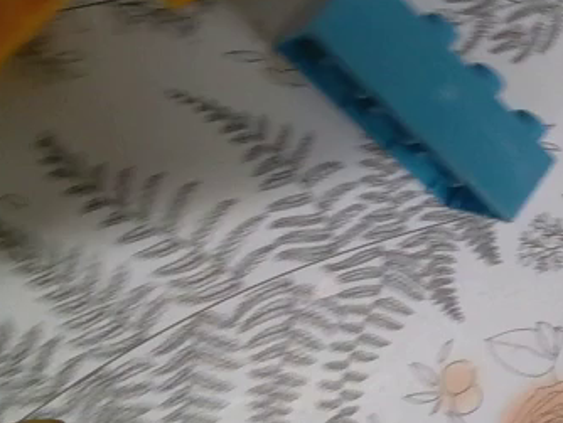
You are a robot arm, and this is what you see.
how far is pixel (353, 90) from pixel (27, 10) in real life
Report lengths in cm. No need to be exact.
7 cm
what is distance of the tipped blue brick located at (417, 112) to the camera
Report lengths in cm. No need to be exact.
13 cm
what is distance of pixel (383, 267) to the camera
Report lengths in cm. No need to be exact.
17 cm
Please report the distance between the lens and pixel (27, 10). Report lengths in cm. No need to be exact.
12 cm
